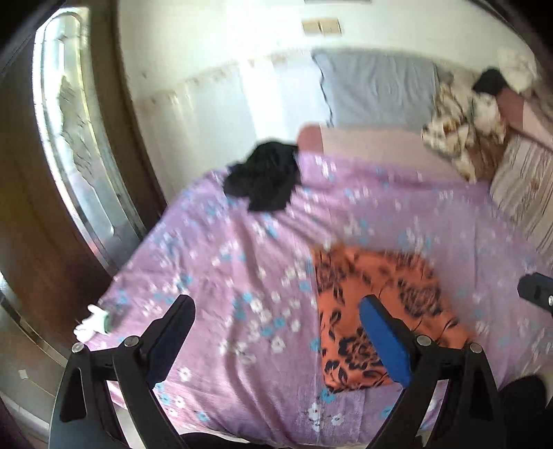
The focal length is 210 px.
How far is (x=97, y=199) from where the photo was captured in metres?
0.68

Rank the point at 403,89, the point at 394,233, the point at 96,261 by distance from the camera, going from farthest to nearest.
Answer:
the point at 96,261
the point at 403,89
the point at 394,233

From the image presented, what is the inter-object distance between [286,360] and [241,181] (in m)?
0.54

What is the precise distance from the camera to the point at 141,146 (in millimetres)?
895

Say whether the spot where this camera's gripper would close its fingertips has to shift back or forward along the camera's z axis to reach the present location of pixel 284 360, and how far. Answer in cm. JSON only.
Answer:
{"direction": "forward", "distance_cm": 14.4}

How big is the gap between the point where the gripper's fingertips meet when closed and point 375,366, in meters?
0.17

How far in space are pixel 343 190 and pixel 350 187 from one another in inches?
1.27

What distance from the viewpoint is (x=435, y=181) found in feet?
1.90

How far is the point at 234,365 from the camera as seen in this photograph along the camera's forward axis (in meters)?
0.27

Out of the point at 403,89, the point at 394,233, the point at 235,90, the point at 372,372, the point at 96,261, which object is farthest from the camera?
the point at 235,90

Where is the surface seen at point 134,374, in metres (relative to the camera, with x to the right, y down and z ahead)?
(-0.046, 0.045, 0.047)

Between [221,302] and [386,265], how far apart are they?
0.31 metres

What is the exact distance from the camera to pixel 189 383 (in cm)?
25.4

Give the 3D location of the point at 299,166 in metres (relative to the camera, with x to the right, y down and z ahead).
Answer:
(0.085, -0.253, 0.727)

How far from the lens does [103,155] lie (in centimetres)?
68.1

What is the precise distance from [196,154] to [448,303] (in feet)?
3.93

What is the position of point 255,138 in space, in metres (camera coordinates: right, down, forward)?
(-0.095, -0.478, 0.940)

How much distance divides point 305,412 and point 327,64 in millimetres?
1008

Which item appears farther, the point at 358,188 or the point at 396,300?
the point at 358,188

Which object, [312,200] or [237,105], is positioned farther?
[237,105]

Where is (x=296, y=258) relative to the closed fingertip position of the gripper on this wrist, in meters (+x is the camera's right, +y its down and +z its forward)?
(0.045, 0.011, 0.327)

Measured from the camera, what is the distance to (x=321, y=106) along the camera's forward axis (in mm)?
793

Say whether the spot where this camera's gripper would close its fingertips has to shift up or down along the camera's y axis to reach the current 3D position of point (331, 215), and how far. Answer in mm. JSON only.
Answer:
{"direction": "up", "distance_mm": 95}

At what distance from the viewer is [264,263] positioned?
1.507 feet

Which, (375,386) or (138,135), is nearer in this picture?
(375,386)

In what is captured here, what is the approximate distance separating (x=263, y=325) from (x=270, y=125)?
2.853 ft

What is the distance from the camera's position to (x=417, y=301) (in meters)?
0.26
